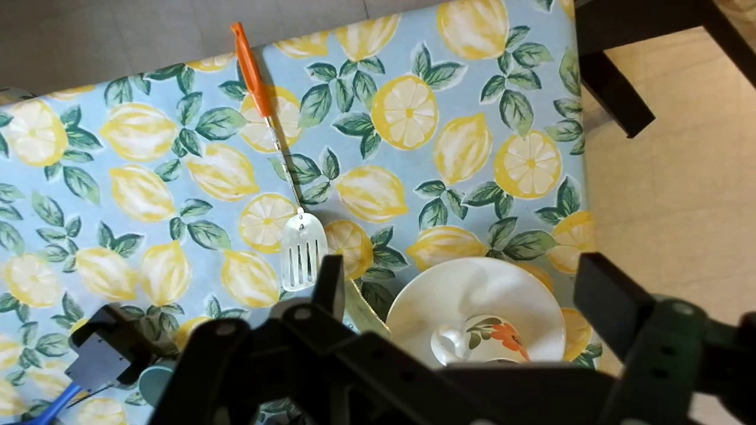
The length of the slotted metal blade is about 4 inches.
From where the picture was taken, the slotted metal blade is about 20 inches away.
